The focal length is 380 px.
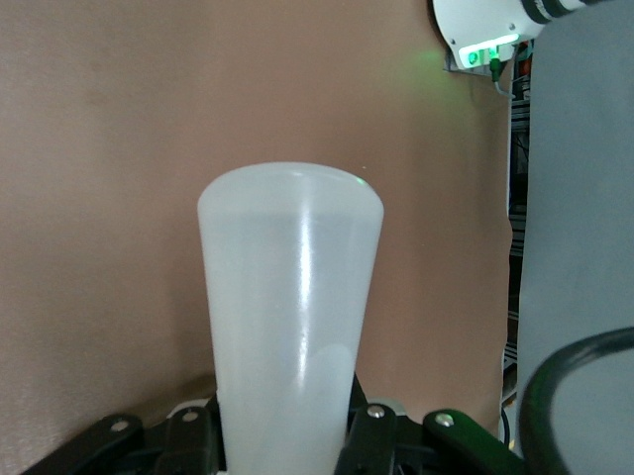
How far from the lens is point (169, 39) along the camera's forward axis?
12.80 inches

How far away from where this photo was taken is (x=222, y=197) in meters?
0.119

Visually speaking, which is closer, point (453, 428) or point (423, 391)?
point (453, 428)

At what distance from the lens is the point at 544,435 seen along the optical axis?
0.161 meters

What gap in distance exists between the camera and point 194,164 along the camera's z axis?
352 mm

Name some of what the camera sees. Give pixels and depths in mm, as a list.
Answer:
- bottle (291, 317): 118 mm

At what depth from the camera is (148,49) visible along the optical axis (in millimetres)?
316

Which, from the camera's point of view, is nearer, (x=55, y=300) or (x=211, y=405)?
(x=211, y=405)

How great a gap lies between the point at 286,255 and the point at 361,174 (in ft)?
1.255

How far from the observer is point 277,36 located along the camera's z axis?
0.388 meters

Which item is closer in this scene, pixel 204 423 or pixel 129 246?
pixel 204 423

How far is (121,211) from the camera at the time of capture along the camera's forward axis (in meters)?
0.319

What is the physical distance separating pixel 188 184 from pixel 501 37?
1.451ft

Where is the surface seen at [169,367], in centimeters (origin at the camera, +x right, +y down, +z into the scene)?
(-14.1, 12.2, 36.1)

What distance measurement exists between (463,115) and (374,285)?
311mm

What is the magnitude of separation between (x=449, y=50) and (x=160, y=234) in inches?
18.75

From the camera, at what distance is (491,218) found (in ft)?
2.282

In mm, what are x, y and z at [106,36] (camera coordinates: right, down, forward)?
(-167, -159, 297)
